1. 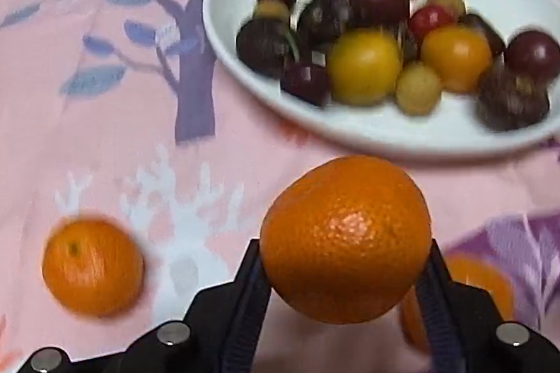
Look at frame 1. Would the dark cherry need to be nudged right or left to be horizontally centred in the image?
left
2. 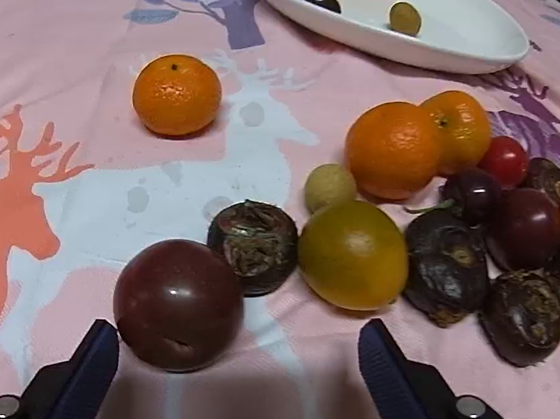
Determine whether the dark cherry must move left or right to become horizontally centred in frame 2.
right
